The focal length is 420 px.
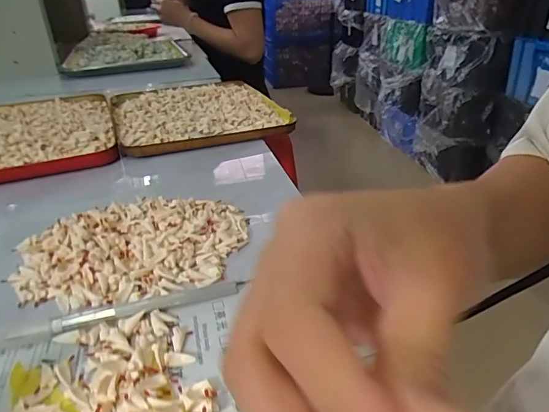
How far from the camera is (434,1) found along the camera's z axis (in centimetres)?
219.3

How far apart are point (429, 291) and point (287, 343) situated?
45mm

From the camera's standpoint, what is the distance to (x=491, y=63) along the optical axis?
186.5 centimetres

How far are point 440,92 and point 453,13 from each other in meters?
0.36

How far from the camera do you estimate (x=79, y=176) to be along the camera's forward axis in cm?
41.6

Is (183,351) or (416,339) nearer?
(416,339)

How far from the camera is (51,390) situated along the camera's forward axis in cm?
19.4

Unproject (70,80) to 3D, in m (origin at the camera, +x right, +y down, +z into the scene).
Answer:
(-0.386, -0.237, 0.794)

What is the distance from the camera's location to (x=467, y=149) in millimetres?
2104

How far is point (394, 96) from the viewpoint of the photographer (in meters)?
2.70

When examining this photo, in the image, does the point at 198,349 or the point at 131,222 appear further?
the point at 131,222

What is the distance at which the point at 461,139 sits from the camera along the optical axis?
2107 mm

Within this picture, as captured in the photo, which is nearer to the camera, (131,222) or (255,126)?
(131,222)

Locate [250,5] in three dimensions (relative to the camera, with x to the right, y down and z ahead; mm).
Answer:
(-65, -555, 1165)

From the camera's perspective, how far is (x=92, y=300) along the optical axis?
0.787ft

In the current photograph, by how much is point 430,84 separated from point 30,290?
89.69 inches

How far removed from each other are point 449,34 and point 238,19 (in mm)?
1344

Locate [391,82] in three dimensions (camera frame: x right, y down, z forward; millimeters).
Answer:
(744, -787, 2682)

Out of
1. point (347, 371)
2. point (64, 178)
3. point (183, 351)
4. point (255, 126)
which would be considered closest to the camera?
point (347, 371)

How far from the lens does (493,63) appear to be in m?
1.86

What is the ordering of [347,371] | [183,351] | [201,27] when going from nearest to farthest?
[347,371] → [183,351] → [201,27]

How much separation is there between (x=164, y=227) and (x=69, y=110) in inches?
14.40

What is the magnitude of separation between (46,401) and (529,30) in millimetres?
2083
